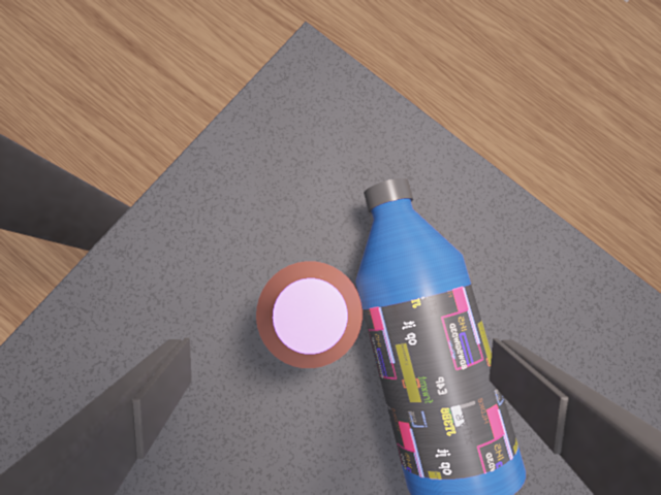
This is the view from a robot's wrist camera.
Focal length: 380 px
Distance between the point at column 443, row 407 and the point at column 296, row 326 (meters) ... 0.10
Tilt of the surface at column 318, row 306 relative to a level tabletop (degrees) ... 0
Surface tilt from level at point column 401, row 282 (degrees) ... 25
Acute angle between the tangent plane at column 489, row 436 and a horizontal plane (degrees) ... 15
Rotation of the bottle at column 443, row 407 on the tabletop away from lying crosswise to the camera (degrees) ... 76
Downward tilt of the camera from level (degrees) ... 81
